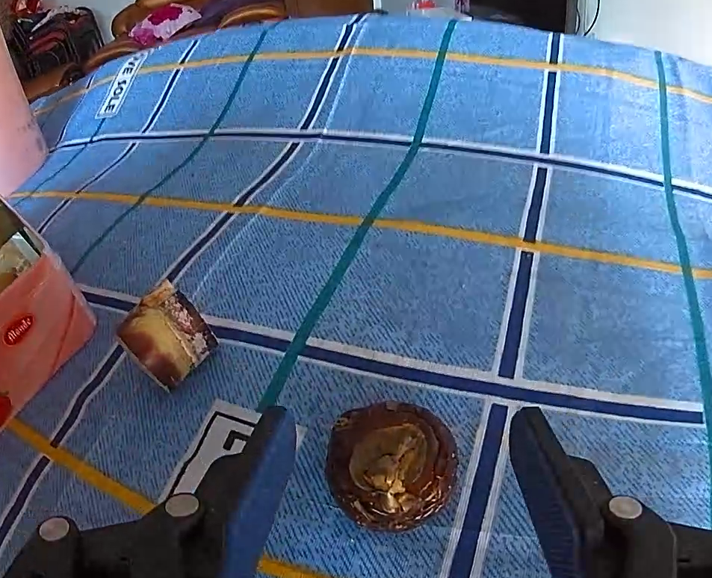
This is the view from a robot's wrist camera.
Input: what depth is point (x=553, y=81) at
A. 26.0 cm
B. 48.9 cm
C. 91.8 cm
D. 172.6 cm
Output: A
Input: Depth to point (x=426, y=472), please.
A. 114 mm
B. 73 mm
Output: A
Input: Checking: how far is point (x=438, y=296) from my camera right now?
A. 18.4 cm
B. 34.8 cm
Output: A
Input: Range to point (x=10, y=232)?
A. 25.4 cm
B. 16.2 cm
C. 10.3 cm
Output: A
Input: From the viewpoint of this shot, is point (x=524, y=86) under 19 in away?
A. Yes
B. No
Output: A
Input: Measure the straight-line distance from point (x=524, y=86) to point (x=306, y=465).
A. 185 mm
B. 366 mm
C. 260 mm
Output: C
